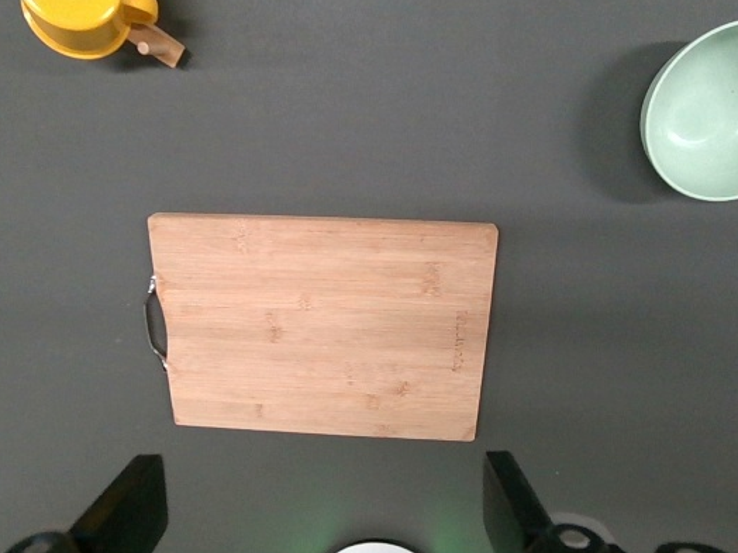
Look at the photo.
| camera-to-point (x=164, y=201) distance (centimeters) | 52 |
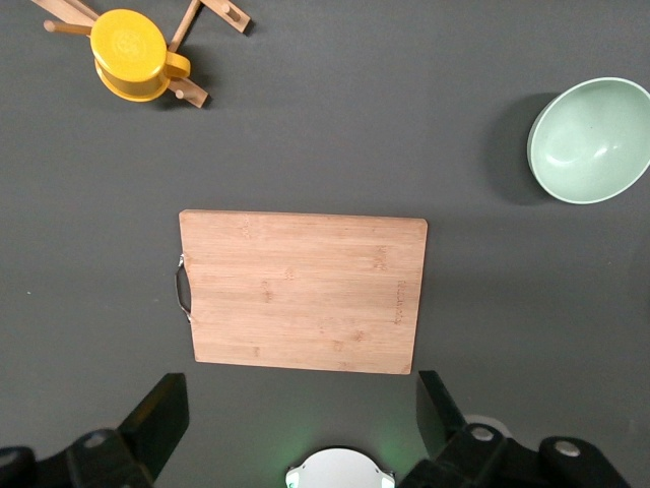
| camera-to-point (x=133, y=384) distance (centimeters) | 64 |
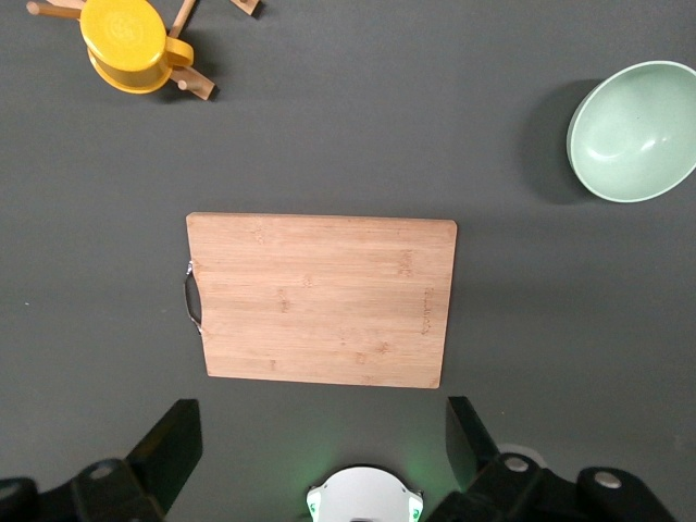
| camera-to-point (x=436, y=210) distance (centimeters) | 51 |
